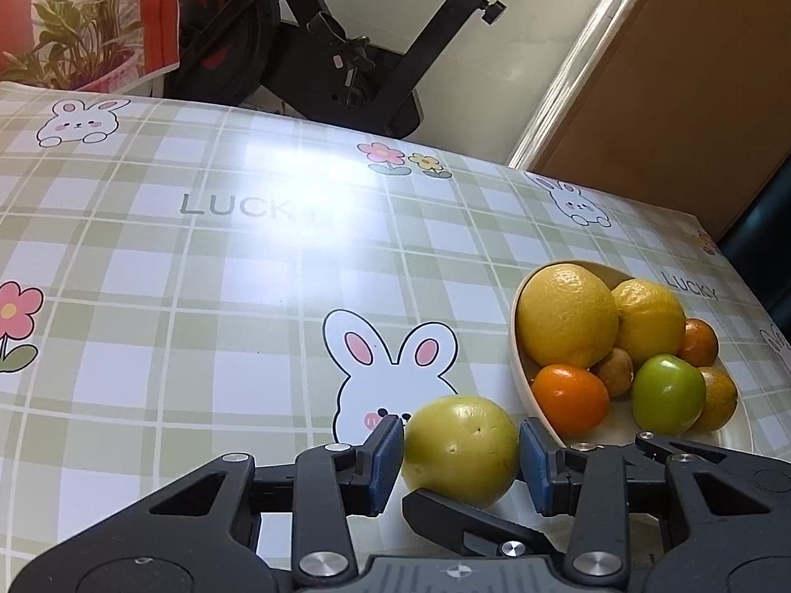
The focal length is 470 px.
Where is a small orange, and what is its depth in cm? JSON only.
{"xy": [574, 401], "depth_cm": 21.2}
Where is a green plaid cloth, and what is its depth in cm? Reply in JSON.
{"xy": [191, 246], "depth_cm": 21.5}
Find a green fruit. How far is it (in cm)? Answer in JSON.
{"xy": [668, 386], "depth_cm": 23.0}
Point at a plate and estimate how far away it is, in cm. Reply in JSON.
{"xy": [619, 429], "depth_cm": 24.8}
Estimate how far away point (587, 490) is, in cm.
8.3
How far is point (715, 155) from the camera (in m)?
0.557
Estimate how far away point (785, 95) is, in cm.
46.6
